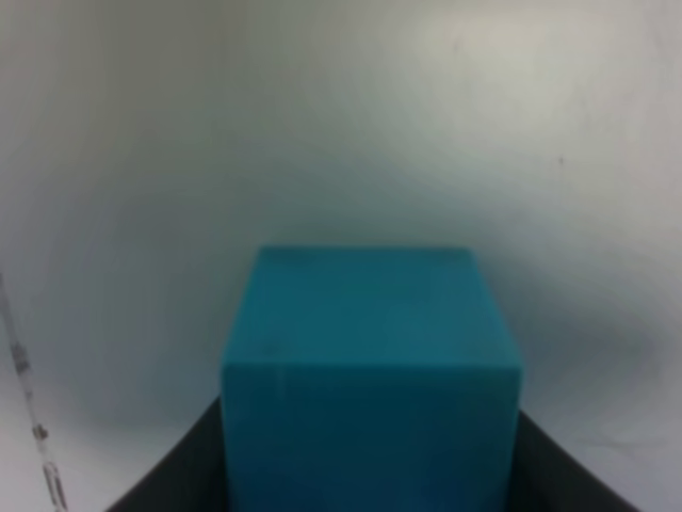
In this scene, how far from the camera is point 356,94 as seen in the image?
10.9 centimetres

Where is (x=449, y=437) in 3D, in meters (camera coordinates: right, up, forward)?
(0.016, -0.027, 0.094)

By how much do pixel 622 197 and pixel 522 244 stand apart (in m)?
0.019

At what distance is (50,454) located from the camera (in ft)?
0.445

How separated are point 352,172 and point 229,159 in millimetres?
21

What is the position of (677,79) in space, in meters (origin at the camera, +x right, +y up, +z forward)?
(0.056, 0.029, 0.109)

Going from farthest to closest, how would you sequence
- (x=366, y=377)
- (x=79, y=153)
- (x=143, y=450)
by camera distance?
(x=143, y=450), (x=79, y=153), (x=366, y=377)

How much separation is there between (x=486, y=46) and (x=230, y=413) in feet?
0.231

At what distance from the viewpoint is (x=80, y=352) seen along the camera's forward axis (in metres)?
0.126

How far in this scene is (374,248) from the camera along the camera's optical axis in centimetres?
12.1

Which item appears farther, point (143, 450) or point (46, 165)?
point (143, 450)

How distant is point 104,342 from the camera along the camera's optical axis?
12.5 centimetres

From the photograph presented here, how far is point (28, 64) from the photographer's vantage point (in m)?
0.108

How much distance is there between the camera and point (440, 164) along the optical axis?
0.114m

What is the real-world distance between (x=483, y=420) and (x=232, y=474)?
3.7 cm

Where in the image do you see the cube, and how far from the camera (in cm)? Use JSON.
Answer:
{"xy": [372, 373], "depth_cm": 9.1}

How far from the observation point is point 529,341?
0.128 m

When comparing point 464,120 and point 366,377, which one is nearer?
point 366,377
